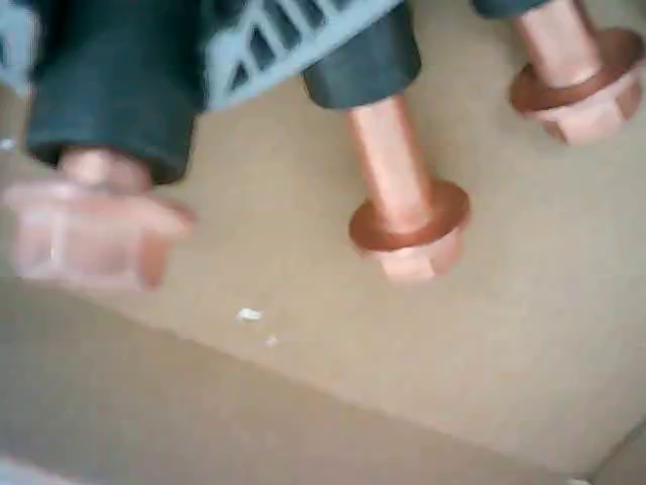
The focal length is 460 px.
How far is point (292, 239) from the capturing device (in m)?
0.15

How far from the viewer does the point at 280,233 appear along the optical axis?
0.15 metres

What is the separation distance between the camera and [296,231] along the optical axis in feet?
0.49
